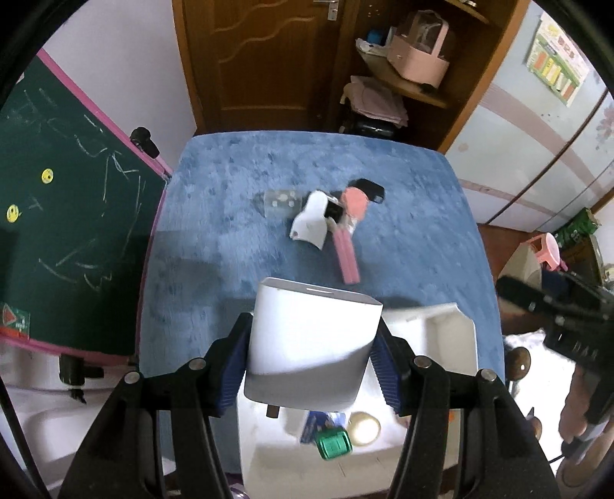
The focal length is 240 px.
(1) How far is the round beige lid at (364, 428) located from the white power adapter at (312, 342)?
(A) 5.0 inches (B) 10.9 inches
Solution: B
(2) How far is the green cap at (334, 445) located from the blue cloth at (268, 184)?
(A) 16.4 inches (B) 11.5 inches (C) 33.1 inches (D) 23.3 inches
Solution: A
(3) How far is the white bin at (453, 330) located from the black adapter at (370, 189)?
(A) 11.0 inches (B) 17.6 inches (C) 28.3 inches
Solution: A
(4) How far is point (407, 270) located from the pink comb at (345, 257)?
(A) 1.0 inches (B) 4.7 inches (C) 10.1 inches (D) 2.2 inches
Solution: B
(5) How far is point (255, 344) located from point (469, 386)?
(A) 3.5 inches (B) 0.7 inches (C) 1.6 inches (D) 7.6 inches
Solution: A
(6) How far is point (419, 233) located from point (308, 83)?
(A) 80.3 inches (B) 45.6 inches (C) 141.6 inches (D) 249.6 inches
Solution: B
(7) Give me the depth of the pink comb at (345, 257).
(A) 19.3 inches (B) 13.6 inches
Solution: B
